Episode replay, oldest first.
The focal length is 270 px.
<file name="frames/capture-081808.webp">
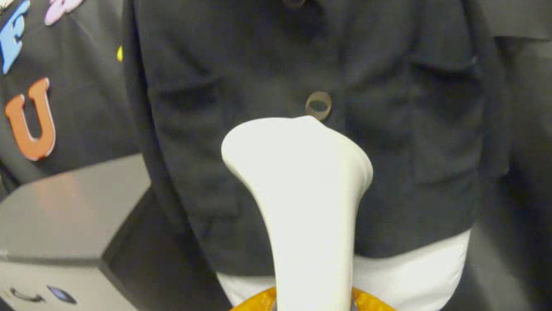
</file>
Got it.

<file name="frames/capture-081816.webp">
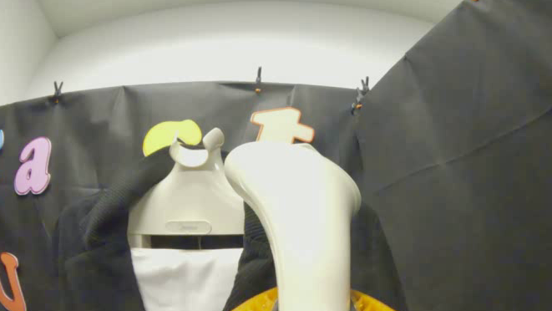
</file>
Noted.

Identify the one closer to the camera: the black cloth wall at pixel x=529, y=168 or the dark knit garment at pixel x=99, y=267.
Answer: The dark knit garment
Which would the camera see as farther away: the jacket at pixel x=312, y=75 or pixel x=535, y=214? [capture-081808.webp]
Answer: Pixel x=535, y=214
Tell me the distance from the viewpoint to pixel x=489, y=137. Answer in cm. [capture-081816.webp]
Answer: 37.2 centimetres
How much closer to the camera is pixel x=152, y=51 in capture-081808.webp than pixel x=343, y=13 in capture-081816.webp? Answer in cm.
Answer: 155.0 centimetres
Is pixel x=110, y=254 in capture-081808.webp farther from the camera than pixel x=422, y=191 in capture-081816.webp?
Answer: No
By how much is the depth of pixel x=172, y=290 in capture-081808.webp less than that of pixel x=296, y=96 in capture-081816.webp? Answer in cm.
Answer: 62.8 centimetres
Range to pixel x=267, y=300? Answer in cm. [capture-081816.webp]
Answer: 11.2 centimetres
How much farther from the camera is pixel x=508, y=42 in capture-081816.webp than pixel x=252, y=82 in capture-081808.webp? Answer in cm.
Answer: 8.9 centimetres
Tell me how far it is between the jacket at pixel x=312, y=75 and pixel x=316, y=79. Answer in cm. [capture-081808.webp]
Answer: 0.4 centimetres
